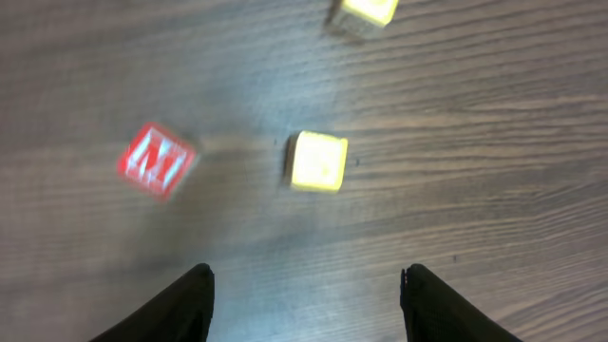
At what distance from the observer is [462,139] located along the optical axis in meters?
0.23

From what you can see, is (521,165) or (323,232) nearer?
(323,232)

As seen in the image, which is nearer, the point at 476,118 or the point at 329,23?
the point at 329,23

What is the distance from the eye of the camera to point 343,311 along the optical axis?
0.22 meters

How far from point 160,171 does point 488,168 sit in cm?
23.1

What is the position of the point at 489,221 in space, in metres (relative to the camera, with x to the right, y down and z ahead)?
(0.146, 0.039, 0.242)

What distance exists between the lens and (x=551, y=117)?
0.805ft

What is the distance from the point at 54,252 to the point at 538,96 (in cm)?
35.4

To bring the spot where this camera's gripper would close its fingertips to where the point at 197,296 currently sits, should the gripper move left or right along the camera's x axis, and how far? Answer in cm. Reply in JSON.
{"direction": "left", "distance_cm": 2.8}

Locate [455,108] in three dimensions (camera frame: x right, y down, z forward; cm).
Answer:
(11.1, -4.7, 22.6)

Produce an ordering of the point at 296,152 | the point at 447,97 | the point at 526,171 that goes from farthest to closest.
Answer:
the point at 526,171 → the point at 447,97 → the point at 296,152

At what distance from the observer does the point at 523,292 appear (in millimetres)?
256

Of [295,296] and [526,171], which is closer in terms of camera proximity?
[295,296]

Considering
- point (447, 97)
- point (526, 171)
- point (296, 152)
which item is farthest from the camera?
point (526, 171)

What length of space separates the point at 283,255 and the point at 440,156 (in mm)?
135

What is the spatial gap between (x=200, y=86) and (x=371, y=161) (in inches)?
4.83

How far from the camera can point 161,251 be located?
0.634 feet

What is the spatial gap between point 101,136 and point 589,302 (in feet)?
1.34

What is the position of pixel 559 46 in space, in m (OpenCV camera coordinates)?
(0.200, -0.099, 0.240)

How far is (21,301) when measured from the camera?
0.589ft

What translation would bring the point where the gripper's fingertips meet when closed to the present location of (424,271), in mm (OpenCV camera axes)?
(34, -6, -10)

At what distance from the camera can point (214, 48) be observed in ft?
0.62

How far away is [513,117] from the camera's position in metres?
0.24

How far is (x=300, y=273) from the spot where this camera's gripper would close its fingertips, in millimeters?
124

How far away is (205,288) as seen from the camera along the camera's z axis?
0.295ft

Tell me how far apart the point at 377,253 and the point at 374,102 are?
0.11m

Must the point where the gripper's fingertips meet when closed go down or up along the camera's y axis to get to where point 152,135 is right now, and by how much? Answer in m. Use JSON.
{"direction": "up", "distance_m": 0.053}
